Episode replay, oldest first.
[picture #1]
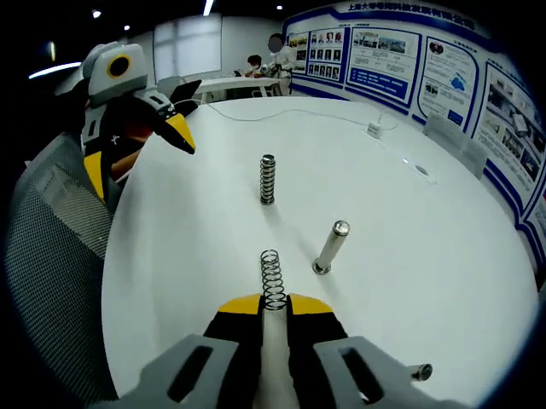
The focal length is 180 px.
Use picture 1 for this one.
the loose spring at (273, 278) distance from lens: 14.4 centimeters
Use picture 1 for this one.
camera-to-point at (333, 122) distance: 46.8 centimeters
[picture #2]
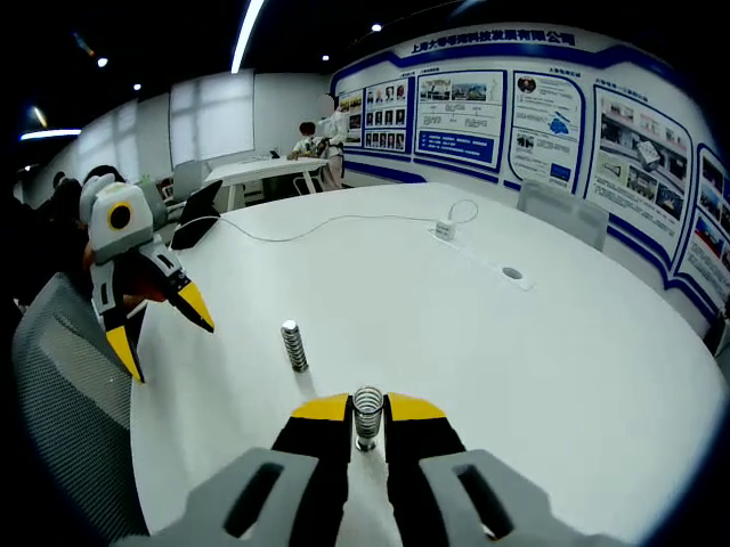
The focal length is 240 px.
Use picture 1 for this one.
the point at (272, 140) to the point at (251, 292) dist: 28.9 centimeters
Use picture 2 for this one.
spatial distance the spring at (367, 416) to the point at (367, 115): 398.0 centimeters
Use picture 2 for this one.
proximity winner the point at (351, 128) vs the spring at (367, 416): the spring at (367, 416)
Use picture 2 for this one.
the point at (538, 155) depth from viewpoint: 142.2 centimeters
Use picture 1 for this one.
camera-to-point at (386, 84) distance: 156.4 centimeters
